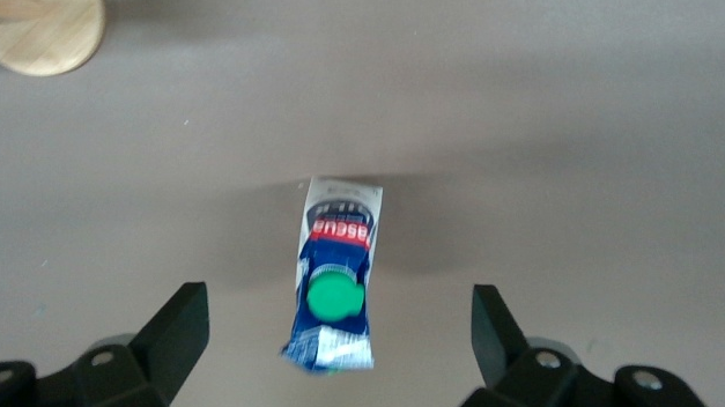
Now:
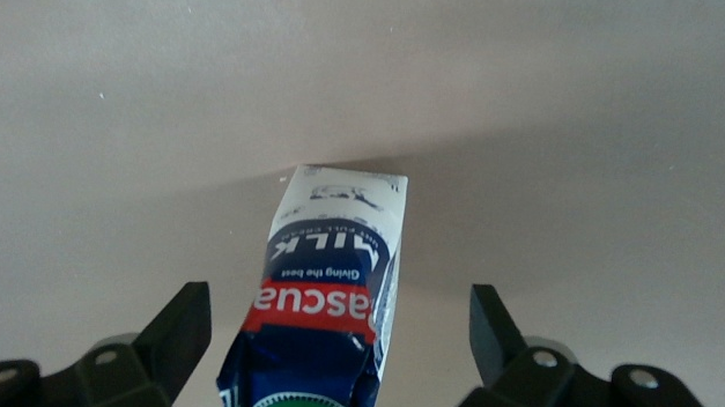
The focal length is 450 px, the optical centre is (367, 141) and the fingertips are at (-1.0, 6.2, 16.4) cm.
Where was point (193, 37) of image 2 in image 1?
[253, 89]
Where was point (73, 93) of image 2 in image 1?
[167, 119]
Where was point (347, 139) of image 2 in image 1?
[346, 161]
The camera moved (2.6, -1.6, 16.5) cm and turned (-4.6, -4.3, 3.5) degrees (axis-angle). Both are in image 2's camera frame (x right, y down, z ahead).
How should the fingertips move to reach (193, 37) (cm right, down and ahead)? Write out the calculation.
Match in image 1: (253, 89)
Lens distortion: small
Corrected for the turn = (253, 89) rotated by (4.6, 4.3, -3.5) degrees = (283, 59)
Shift in x = 283 − 193 = 90 px
Pixels from centre = 283 − 367 = -84 px
Depth = (focal length × move right − pixels from centre × move ahead) ÷ shift = (450 × 2.6 − (-84) × 16.5) ÷ 90 = (1170 − (-1386)) ÷ 90 = 2556 ÷ 90 = 28.4 cm
Right of the camera = (x − centre x) × depth ÷ focal length = (193 − 367) × 28.4 ÷ 450 = -11.0 cm
Down from the camera = (y − centre y) × depth ÷ focal length = (37 − 141) × 28.4 ÷ 450 = -6.6 cm
Offset = (right, down, depth) − fingertips = (-11.0, -6.6, 28.4) − (-1.0, 6.2, 16.4) = (-10.0, -12.8, 12.0) cm
Between the fingers? no
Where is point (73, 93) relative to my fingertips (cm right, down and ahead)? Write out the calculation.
Match in image 1: (167, 119)
Lens distortion: small
Corrected for the turn = (167, 119) rotated by (4.6, 4.3, -3.5) degrees = (203, 95)
Shift in x = 203 − 73 = 130 px
Pixels from centre = 203 − 367 = -164 px
Depth = (focal length × move right − pixels from centre × move ahead) ÷ shift = (450 × 2.6 − (-164) × 16.5) ÷ 130 = (1170 − (-2706)) ÷ 130 = 3876 ÷ 130 = 29.8 cm
Right of the camera ≈ -19.7 cm
Down from the camera ≈ -3.2 cm
Offset = (right, down, depth) − fingertips = (-19.7, -3.2, 29.8) − (-1.0, 6.2, 16.4) = (-18.7, -9.4, 13.4) cm
Between the fingers? no
